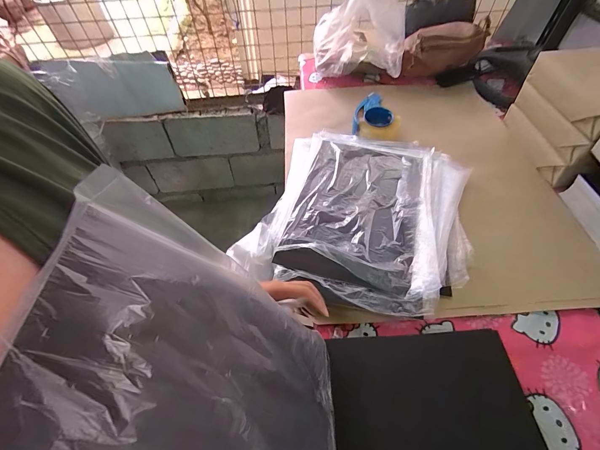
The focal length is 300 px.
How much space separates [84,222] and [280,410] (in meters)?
0.226

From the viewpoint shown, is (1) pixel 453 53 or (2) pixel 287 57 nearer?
(1) pixel 453 53

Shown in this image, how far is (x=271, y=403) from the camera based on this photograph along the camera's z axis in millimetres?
263

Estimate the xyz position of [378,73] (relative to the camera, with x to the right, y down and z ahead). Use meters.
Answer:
(0.261, -0.505, 0.988)

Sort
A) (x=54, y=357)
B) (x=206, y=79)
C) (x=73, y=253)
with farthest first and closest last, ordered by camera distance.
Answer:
(x=206, y=79), (x=73, y=253), (x=54, y=357)

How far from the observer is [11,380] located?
13.3cm

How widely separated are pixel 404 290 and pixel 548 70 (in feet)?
2.167

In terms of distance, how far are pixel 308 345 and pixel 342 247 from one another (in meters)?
0.234

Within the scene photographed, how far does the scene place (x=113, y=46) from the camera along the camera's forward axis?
1053mm

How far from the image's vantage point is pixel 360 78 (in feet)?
3.428

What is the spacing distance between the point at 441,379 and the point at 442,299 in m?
0.132

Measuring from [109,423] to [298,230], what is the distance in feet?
1.516

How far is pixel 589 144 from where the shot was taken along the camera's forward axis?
0.601m

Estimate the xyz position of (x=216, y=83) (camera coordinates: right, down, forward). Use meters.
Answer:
(-0.344, -0.583, 1.216)

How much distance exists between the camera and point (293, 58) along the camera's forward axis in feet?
3.767

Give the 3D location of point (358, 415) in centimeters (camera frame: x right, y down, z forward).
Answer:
(10.3, 33.5, 52.0)

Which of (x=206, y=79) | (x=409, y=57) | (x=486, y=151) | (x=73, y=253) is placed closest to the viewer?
(x=73, y=253)

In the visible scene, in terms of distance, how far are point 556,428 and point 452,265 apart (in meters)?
0.265

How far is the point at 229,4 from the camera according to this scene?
1.017 meters

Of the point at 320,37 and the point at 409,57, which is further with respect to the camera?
the point at 320,37

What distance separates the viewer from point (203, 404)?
7.98 inches

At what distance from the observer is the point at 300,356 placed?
346 millimetres

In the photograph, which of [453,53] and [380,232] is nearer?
[380,232]
